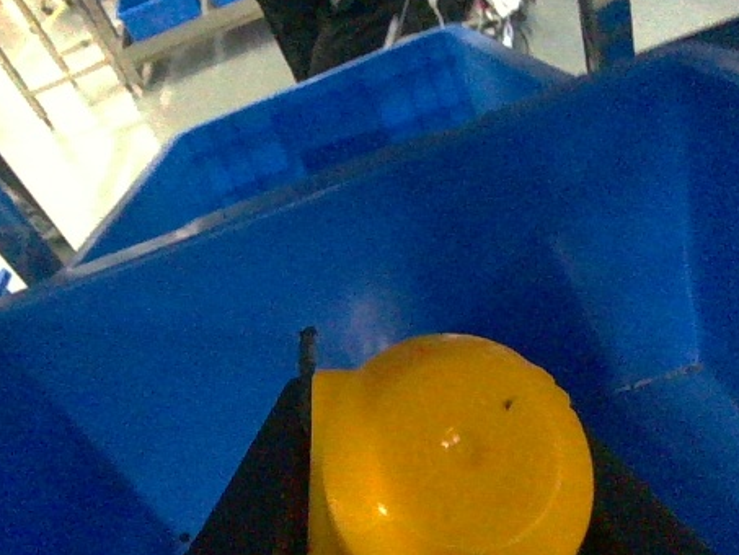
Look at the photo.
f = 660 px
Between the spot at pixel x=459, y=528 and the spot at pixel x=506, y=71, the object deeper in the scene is the spot at pixel x=506, y=71.
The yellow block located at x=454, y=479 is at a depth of 6.4 cm.
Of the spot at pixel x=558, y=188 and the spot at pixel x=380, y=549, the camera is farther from the spot at pixel x=558, y=188.
